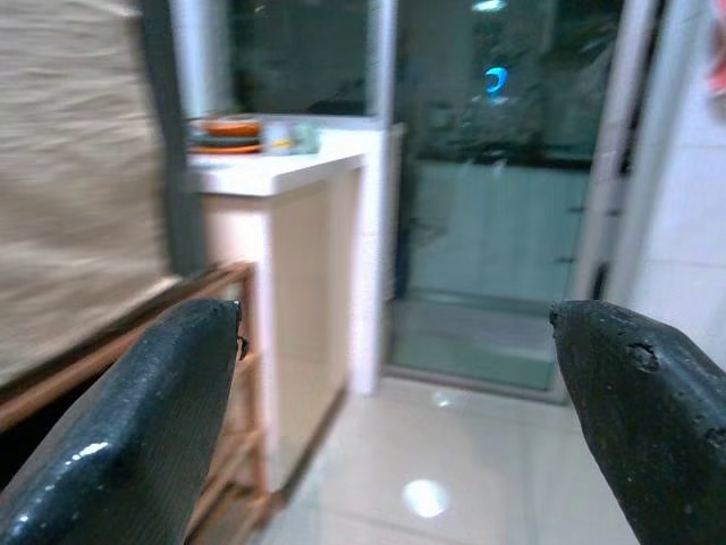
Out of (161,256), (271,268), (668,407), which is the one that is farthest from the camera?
(271,268)

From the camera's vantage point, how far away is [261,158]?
101.8 cm

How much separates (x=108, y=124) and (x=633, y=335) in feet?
1.982

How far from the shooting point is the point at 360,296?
1.270 m

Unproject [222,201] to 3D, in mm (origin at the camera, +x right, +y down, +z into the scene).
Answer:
(-246, -119, 827)

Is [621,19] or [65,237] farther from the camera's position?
[621,19]

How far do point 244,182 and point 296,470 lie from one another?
2.314 feet

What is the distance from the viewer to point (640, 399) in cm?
7.2

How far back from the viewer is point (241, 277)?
0.829m

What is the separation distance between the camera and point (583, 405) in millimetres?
88

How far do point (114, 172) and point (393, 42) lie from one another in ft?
2.679

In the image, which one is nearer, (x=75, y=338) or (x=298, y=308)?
(x=75, y=338)

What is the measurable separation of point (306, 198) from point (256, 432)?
48.4cm

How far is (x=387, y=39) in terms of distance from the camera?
43.91 inches

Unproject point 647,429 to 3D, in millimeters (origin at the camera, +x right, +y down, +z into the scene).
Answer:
(45, 25, 70)

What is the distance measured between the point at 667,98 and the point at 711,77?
0.288 feet

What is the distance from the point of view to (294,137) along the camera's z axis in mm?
1084

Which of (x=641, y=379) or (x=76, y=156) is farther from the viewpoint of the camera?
(x=76, y=156)

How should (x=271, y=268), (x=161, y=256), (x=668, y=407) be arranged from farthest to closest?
(x=271, y=268), (x=161, y=256), (x=668, y=407)

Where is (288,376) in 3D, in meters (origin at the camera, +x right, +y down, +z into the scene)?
(-0.150, 0.232, 0.976)

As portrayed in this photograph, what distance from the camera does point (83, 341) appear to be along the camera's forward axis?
540 millimetres

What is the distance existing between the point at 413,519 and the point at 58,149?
93.2cm

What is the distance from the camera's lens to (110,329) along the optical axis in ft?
1.928
